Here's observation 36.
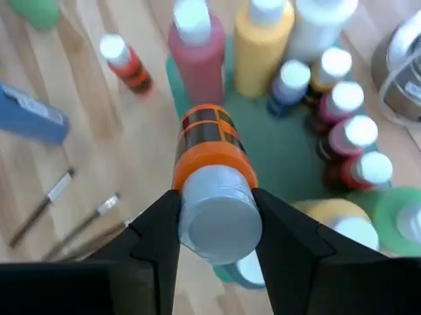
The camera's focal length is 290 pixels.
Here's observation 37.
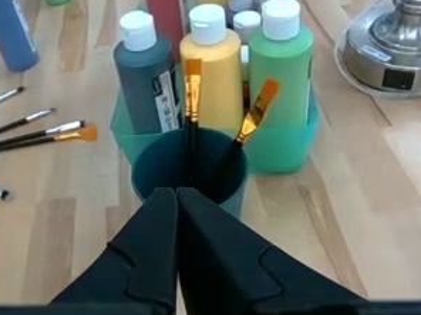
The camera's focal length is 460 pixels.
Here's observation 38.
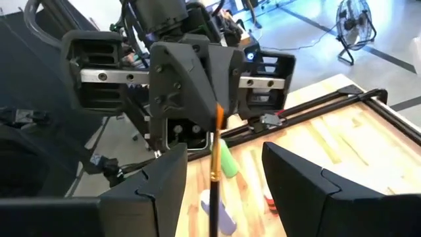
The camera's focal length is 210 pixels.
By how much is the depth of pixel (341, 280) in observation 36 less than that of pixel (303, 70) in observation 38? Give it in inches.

95.2 inches.

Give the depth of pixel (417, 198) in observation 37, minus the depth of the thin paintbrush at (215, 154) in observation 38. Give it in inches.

12.3 inches.

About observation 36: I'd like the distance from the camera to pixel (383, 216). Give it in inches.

Roughly 8.1 inches.

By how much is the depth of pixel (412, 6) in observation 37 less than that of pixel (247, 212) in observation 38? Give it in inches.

4.1 inches.

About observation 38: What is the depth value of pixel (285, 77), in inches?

Roughly 7.7 inches.

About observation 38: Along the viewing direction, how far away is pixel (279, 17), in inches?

Roughly 160.0 inches.

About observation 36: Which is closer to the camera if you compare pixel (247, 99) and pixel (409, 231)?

Pixel (409, 231).

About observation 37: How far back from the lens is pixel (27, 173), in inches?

Roughly 18.8 inches.

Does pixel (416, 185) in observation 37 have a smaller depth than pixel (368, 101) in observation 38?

Yes.

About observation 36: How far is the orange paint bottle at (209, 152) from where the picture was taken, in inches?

Roughly 4.2 inches.

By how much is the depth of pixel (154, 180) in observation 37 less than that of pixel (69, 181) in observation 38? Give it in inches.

86.4 inches.

